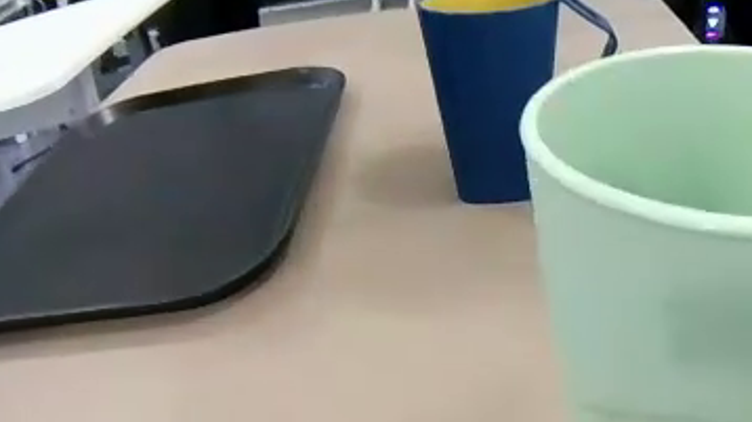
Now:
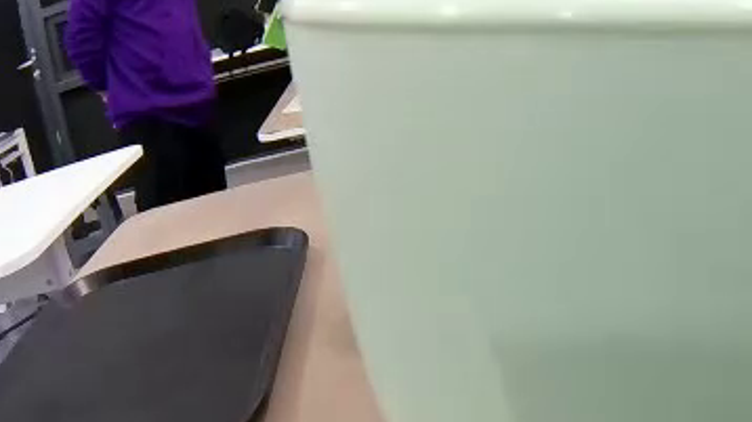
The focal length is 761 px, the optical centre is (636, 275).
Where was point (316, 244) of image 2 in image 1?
[352, 87]
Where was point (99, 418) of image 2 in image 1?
[113, 247]
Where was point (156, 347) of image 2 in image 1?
[179, 178]
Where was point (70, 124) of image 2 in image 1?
out of view
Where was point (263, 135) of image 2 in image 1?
out of view
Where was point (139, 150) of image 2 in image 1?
out of view
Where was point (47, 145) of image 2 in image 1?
out of view
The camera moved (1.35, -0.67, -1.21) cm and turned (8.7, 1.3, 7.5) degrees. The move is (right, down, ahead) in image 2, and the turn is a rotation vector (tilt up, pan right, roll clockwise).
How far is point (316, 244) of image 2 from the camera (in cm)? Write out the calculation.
Same point in image 1: (352, 87)
Lens distortion: too large to triangulate
Depth by eye ≈ 61.9 cm
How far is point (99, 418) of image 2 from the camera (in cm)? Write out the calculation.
Same point in image 1: (113, 247)
Lens distortion: too large to triangulate
Depth by eye ≈ 38.6 cm
